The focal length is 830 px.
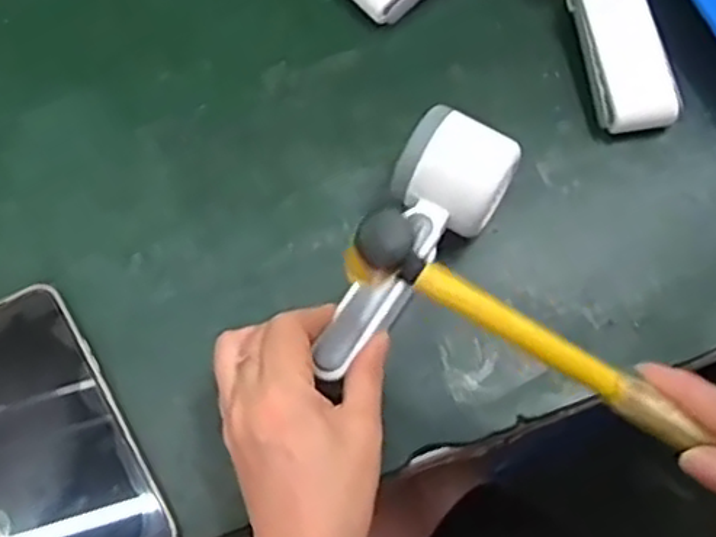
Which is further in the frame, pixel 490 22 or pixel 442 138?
pixel 490 22

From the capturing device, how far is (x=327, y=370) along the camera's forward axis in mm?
402

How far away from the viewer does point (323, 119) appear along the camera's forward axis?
1.661 feet

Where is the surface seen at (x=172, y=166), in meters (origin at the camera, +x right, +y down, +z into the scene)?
(-0.110, -0.061, 0.492)

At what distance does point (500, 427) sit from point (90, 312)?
0.229m

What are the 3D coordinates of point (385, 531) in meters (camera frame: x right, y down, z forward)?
(0.020, 0.188, 0.599)

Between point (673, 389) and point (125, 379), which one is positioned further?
point (125, 379)

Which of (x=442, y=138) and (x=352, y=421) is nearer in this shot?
(x=352, y=421)

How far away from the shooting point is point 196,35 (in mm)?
528

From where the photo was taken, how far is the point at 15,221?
478mm

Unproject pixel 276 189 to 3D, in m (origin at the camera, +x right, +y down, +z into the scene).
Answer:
(-0.047, -0.046, 0.485)

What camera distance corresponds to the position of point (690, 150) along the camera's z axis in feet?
1.652

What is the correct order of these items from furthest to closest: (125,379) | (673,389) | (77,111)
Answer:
(77,111)
(125,379)
(673,389)

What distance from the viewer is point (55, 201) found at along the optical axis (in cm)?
48.4

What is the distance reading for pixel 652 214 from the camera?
493mm

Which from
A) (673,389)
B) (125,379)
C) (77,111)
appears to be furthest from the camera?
(77,111)

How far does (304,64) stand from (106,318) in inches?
7.71

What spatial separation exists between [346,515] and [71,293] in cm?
20.5

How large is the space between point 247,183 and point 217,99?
0.062 meters

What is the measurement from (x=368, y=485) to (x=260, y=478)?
0.047 metres

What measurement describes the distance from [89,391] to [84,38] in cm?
23.0

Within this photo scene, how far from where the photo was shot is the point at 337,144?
0.503 metres

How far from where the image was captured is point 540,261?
47.2 centimetres
